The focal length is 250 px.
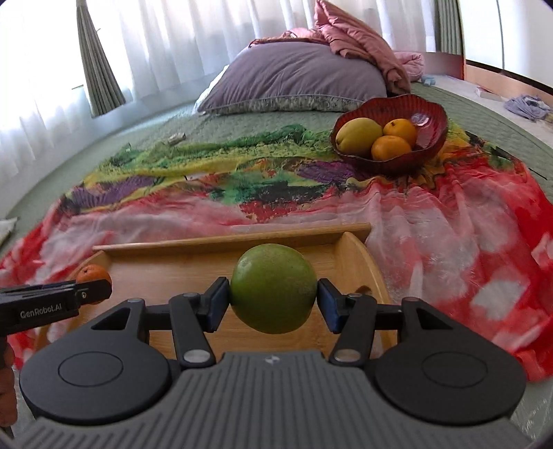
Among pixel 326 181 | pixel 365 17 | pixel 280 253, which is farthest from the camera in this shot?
pixel 365 17

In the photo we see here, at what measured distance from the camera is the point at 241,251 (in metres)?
0.281

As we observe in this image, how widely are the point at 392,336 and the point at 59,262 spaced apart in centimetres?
48.3

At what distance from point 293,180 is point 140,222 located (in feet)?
0.811

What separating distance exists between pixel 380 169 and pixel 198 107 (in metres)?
0.774

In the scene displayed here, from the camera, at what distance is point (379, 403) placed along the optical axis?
0.127 feet

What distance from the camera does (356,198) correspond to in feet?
1.078

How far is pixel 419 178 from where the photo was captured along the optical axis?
33.8 cm

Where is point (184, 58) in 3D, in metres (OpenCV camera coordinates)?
(-0.538, -0.974, 1.272)

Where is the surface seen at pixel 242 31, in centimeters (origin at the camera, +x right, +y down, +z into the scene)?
(-17.6, -106.9, 117.8)

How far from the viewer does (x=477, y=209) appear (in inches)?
10.01

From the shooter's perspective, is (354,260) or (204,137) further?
(204,137)

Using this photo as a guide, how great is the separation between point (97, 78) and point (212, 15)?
31.55 inches

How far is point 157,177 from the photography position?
0.508 m

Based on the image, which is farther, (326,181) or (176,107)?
(176,107)

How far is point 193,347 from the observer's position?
60mm

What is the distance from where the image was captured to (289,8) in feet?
3.465

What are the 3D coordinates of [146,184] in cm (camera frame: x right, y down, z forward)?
(-26.8, -7.3, 49.3)

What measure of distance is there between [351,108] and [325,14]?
510 mm

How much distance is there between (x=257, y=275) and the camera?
0.117m

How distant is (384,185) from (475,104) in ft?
2.255

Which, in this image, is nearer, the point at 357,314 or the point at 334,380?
the point at 334,380

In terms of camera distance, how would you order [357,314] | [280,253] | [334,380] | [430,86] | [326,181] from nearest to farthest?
[334,380] < [357,314] < [280,253] < [326,181] < [430,86]
